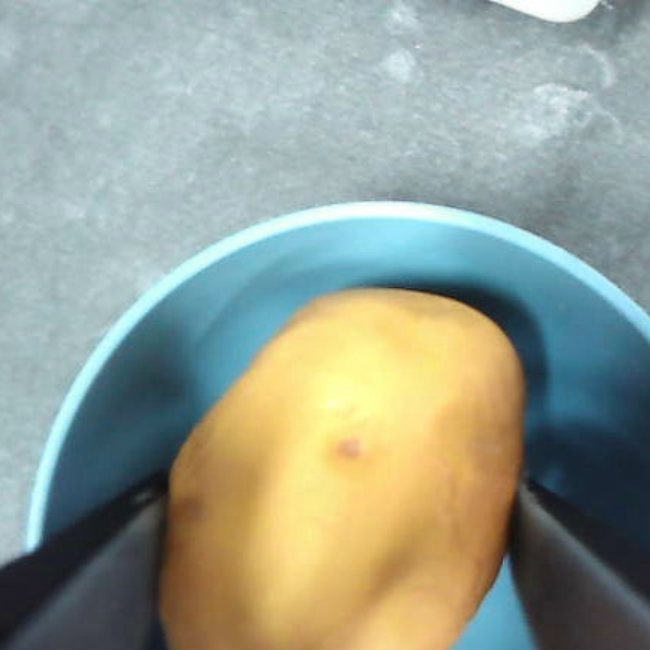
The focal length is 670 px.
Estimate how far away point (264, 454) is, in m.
0.102
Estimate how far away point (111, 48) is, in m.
0.191
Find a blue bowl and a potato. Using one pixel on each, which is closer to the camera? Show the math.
Blue bowl: pixel (625, 434), depth ≈ 13.4 cm
Potato: pixel (343, 488), depth ≈ 9.8 cm
Compare the depths: 9.8 < 13.4
Closer: potato
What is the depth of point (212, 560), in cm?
10.1
